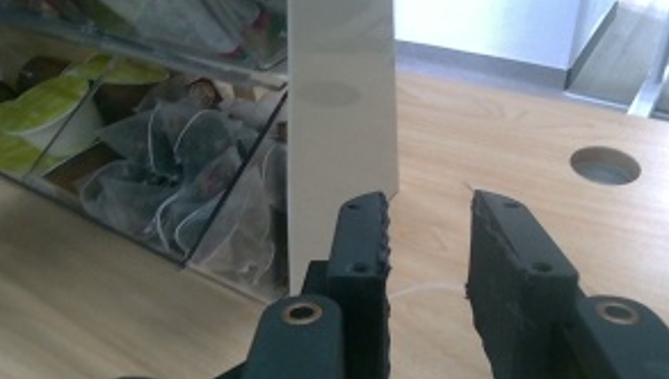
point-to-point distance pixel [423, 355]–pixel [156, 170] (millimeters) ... 185
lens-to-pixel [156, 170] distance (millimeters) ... 303
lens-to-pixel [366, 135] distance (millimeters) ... 295
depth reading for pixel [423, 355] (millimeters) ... 249
